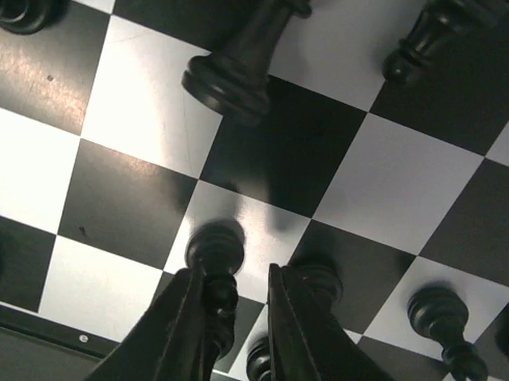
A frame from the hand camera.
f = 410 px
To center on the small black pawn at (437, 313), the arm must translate right.
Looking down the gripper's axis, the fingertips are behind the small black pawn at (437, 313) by 8 mm.
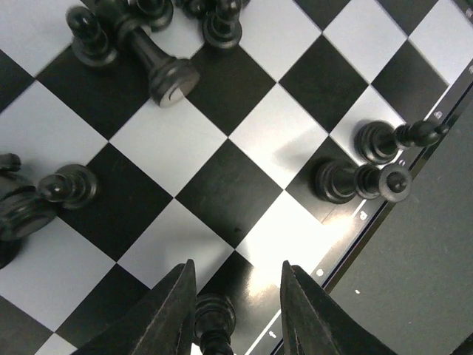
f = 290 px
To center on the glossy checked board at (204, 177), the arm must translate left.
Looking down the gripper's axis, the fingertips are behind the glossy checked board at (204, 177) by 30 mm.
